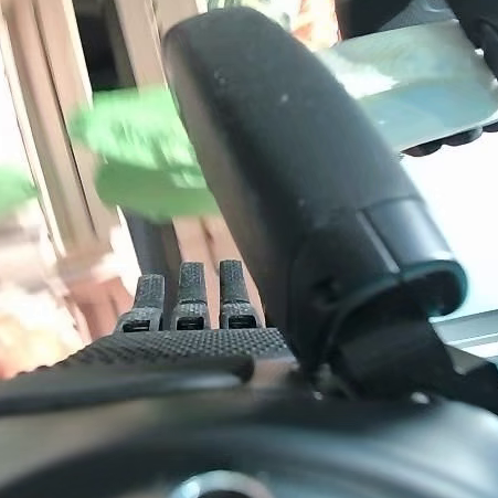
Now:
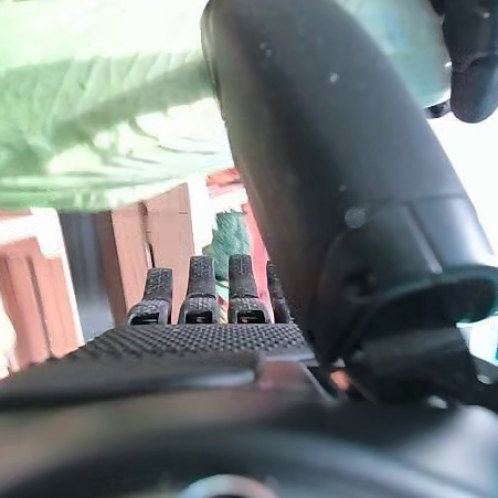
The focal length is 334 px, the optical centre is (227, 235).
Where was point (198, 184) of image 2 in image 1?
hidden
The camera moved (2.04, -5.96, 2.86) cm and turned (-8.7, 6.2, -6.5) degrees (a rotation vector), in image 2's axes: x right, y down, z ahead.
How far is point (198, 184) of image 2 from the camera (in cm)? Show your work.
Match in image 1: hidden, so can't triangulate
Estimated depth ≈ 34.9 cm
